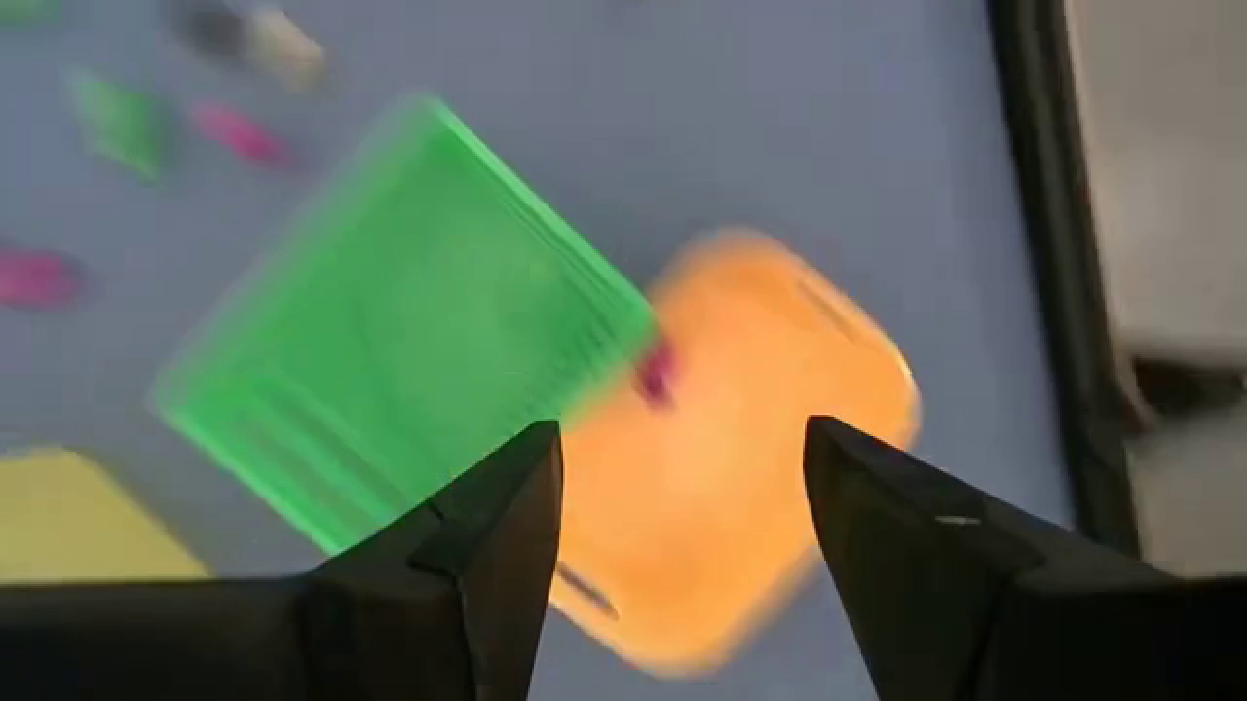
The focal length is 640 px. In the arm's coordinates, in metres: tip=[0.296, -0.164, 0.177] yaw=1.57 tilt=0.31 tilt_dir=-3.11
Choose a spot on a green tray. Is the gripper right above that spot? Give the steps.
Green tray: pixel (425, 330)
Where the gripper would land: (648, 372)
Error right in the image ≈ -0.098 m
Error up in the image ≈ 0.018 m
Image right, in the arm's axes = (cos(yaw), sin(yaw)) = (cos(1.57), sin(1.57)) = (0.001, 1.000)
Image up, in the arm's axes = (-sin(yaw), cos(yaw)) = (-1.000, 0.001)
Move = error right * image right + error up * image up = -0.098 * (0.001, 1.000) + 0.018 * (-1.000, 0.001) = (-0.018, -0.098) m
Target = tip + move = (0.296, -0.164) + (-0.018, -0.098) = (0.278, -0.262) m
Distance to move = sqrt((-0.018)^2 + (-0.098)^2) = 0.100 m
Lined up (within 0.02 m)? 0.100 >= 0.02, so no
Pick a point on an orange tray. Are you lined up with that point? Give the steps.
Orange tray: pixel (686, 548)
Where the gripper would land: (648, 372)
Error right in the image ≈ 0.019 m
Error up in the image ≈ -0.084 m
Image right, in the arm's axes = (cos(yaw), sin(yaw)) = (cos(1.57), sin(1.57)) = (0.001, 1.000)
Image up, in the arm's axes = (-sin(yaw), cos(yaw)) = (-1.000, 0.001)
Move = error right * image right + error up * image up = 0.019 * (0.001, 1.000) + (-0.084) * (-1.000, 0.001) = (0.084, 0.019) m
Target = tip + move = (0.296, -0.164) + (0.084, 0.019) = (0.380, -0.145) m
Distance to move = sqrt(0.084^2 + 0.019^2) = 0.086 m
Lined up (within 0.02 m)? 0.086 >= 0.02, so no
